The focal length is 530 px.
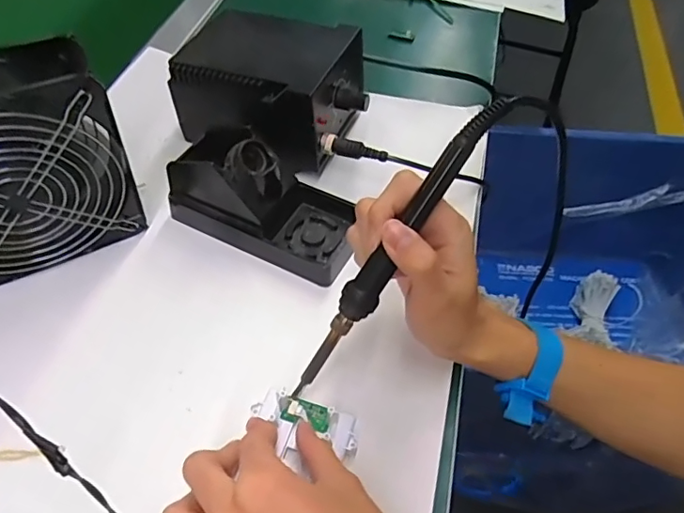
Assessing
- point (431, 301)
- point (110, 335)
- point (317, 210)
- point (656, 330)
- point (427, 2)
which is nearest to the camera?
point (431, 301)

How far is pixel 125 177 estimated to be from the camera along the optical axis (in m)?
0.383

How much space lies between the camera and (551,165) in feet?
2.691

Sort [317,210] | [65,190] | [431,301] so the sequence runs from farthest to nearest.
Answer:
[317,210] → [65,190] → [431,301]

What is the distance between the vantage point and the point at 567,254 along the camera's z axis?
0.960 metres

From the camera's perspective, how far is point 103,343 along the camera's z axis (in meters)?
0.388

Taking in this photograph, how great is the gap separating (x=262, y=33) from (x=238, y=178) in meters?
0.162

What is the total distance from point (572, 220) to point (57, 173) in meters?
0.799

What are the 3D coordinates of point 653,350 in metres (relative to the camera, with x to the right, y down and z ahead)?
(0.484, 0.147, 0.816)

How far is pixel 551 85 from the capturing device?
1.673 meters

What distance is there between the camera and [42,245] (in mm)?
380

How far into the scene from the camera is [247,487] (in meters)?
0.238

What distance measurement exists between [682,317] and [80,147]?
0.864m

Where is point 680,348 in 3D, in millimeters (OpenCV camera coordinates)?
(510, 138, 790)

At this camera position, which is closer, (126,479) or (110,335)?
(126,479)

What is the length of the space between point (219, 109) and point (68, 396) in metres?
0.254

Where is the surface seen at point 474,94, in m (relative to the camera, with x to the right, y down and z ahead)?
(0.137, -0.169, 0.546)

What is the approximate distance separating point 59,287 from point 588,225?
2.654 feet

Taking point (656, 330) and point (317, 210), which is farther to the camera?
point (656, 330)

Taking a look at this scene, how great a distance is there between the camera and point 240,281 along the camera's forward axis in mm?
412

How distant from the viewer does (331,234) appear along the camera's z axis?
0.431 m

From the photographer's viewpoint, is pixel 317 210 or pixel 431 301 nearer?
pixel 431 301

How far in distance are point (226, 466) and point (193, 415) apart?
2.77 inches
